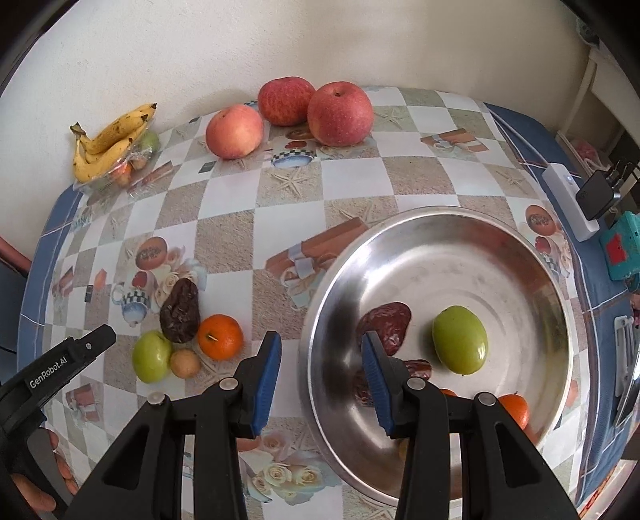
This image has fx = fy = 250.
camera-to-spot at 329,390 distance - 16.1 centimeters.
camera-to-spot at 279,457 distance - 15.4 centimeters.
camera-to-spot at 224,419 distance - 6.1 centimeters.
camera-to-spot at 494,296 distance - 18.0 centimeters.
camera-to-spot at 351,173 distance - 23.9 centimeters.
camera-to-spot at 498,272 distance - 18.2 centimeters.
